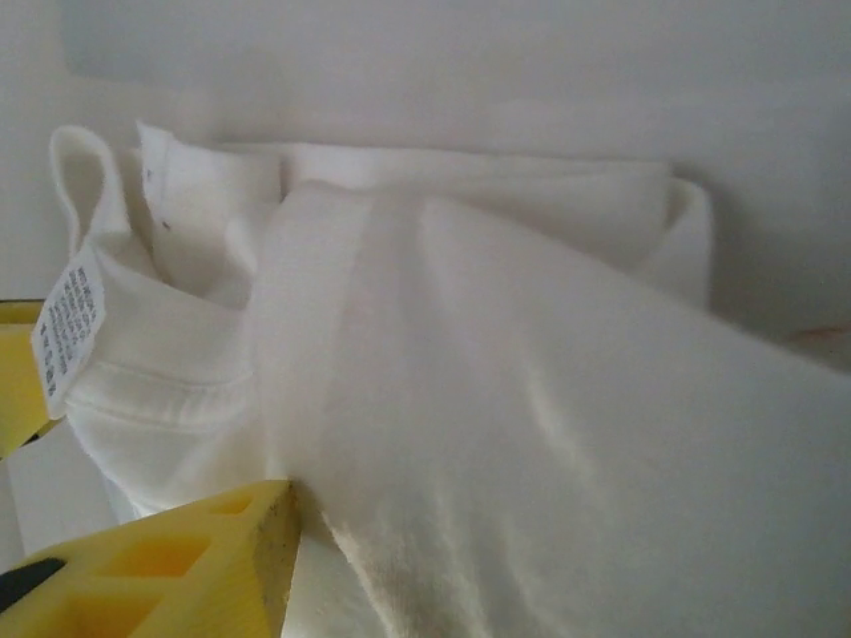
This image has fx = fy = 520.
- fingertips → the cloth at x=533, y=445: 2.9 cm
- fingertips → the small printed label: 10.3 cm
